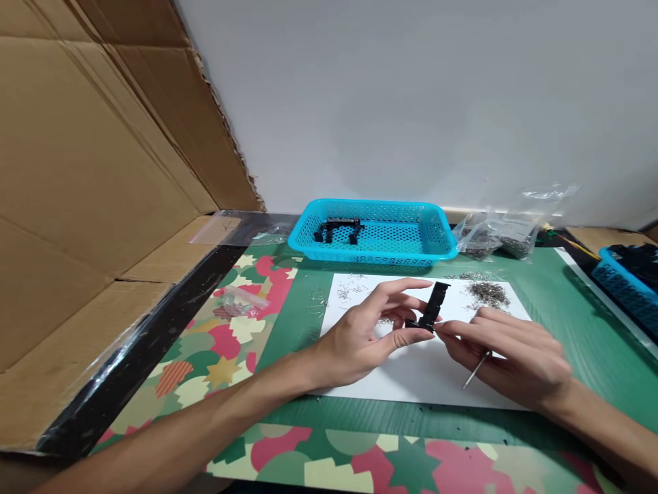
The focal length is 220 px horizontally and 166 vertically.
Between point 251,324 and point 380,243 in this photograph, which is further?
point 380,243

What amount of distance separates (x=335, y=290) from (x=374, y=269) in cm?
8.6

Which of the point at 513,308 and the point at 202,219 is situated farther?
the point at 202,219

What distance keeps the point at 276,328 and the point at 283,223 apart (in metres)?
0.30

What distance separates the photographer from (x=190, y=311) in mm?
352

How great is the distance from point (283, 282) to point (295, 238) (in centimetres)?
10.1

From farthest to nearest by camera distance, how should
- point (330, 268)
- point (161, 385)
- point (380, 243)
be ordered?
point (380, 243) → point (330, 268) → point (161, 385)

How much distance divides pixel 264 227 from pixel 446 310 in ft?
1.37

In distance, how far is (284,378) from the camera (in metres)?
0.20

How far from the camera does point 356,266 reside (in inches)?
15.52

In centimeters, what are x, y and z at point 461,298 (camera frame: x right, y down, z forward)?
(21.1, 11.0, 32.5)

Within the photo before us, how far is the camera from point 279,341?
0.30m

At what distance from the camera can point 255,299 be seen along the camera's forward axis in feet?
1.15

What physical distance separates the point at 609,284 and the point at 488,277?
181 millimetres

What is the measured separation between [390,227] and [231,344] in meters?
0.39

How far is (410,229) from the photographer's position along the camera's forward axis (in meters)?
0.47

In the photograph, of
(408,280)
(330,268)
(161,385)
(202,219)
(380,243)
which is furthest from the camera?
(202,219)

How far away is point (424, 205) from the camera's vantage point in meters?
0.46

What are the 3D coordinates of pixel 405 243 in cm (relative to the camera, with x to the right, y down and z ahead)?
(16.0, -1.0, 43.7)

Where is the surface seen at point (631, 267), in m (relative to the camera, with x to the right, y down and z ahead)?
(0.439, 0.040, 0.264)

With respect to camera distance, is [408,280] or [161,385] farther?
[161,385]

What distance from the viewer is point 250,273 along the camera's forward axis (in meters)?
0.40

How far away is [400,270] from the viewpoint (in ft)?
1.25
